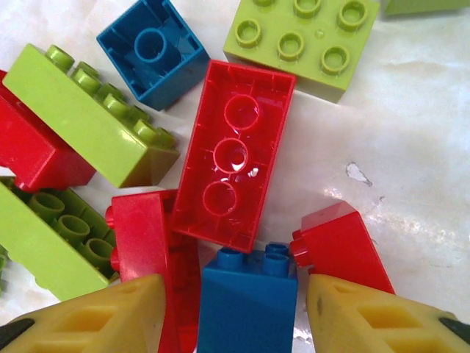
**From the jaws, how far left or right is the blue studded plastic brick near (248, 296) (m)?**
Right: 0.004 m.

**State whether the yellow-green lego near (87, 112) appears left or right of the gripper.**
Left.

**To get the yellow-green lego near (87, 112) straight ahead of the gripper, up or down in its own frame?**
Up.

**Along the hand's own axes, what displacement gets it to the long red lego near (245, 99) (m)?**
Right: 0.003 m / up: 0.053 m / forward: 0.038 m.

